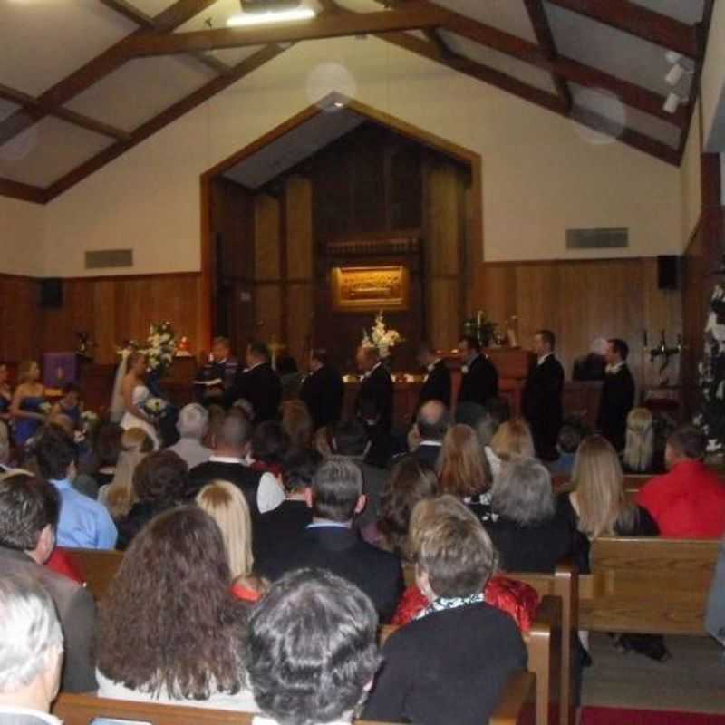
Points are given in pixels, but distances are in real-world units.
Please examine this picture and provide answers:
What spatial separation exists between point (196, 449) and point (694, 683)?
2950 mm

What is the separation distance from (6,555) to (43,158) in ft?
40.4

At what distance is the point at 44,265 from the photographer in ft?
50.5

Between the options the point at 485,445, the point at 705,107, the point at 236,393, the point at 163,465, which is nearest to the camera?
the point at 163,465

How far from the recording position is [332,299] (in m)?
16.1

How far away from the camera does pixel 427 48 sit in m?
13.9

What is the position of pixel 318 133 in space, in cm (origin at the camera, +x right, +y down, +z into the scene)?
(-64, -335, 1564)

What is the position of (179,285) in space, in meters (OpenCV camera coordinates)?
(-2.55, -1.07, 14.93)

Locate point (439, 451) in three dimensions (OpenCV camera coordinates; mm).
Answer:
(416, 485, 5801)

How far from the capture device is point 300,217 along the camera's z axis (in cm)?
1648

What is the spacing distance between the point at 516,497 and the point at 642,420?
242 centimetres

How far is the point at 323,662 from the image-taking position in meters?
1.62

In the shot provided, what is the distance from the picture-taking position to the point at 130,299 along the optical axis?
15.1 meters

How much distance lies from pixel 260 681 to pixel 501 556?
270 centimetres

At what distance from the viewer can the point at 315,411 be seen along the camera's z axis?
34.0 feet

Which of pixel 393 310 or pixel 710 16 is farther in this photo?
pixel 393 310

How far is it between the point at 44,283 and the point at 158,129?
8.99 feet

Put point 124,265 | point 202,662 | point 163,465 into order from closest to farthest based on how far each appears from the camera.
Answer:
1. point 202,662
2. point 163,465
3. point 124,265

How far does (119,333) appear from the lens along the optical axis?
1523cm

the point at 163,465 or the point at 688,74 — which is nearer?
the point at 163,465

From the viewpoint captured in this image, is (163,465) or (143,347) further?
(143,347)

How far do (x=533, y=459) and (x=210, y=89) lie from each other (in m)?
11.5

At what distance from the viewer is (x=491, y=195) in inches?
551
